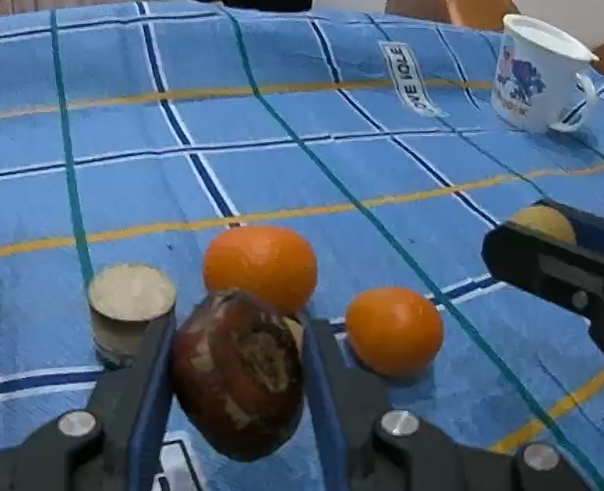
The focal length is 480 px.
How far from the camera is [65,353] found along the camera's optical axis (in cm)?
16.6

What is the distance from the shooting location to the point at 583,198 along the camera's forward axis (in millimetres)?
332

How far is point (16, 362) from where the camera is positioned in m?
0.157

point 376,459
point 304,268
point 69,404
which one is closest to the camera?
point 376,459

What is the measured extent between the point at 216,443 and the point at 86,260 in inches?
5.35

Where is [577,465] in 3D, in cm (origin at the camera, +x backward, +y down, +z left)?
(-15.8, 9.1, -11.6)

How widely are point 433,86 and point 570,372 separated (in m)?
0.327

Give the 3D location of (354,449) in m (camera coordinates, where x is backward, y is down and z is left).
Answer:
(-0.077, 0.035, -0.010)

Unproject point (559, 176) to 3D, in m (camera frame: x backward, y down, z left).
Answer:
(-0.352, -0.053, -0.215)

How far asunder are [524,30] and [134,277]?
420mm

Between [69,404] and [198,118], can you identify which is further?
[198,118]

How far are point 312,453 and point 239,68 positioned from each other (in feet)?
1.025

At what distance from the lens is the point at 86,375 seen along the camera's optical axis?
16.1 cm

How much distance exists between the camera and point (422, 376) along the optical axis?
0.619 ft

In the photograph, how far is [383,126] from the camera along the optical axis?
0.367 meters

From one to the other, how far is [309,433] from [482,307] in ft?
0.374

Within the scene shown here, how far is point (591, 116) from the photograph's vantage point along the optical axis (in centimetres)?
39.9

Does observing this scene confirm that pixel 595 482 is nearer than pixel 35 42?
Yes

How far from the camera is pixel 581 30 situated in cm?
220.9

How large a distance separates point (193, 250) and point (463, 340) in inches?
5.26

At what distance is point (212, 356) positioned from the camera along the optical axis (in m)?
0.102

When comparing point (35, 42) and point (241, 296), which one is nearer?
point (241, 296)

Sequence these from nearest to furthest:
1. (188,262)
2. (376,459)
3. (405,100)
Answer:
(376,459)
(188,262)
(405,100)
